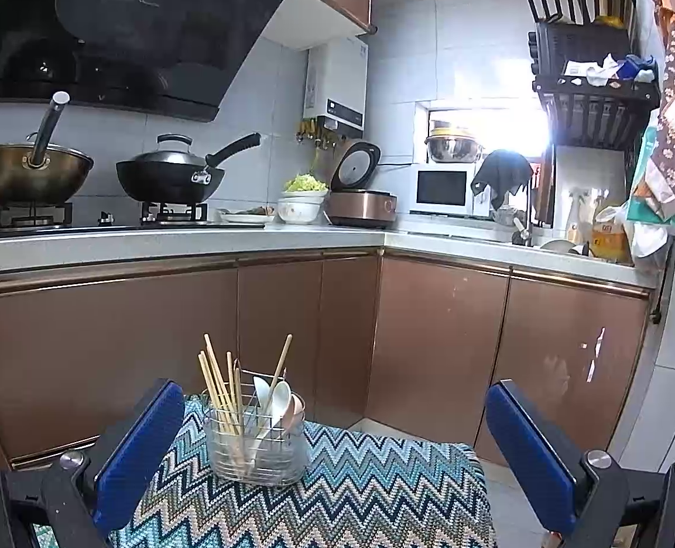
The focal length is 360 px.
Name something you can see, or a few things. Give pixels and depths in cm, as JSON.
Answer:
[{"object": "chopsticks", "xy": [218, 382], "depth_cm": 49.0}, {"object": "copper-coloured cabinets", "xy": [428, 341], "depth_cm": 116.5}, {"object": "utensil holder", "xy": [256, 449], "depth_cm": 44.2}, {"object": "pale countertop", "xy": [165, 244], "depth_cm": 61.2}, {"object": "cloth", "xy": [329, 523], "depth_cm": 39.1}, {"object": "black lidded pan", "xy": [171, 176], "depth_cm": 80.5}]

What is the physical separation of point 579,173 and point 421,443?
1.330 m

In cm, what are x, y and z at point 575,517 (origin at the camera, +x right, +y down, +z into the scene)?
(5.7, 5.8, 5.7)

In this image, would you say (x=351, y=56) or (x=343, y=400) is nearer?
(x=343, y=400)

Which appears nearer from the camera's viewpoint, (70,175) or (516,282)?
(70,175)

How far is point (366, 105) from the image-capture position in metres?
1.832

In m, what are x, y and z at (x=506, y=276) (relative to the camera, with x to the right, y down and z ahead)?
(0.502, 0.007, 0.993)

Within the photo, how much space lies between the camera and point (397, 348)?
1238mm

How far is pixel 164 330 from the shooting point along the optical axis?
640 mm

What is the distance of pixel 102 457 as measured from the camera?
7.0 centimetres

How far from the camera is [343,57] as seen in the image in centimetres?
155.0

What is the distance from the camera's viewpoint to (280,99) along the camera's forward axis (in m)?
1.491

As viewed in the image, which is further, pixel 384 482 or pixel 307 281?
pixel 307 281

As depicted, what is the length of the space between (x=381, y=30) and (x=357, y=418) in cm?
203.5

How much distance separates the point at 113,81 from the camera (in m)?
0.828

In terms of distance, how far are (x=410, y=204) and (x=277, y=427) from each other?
1468 mm

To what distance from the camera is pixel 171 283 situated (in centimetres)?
63.9

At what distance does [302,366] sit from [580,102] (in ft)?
3.841
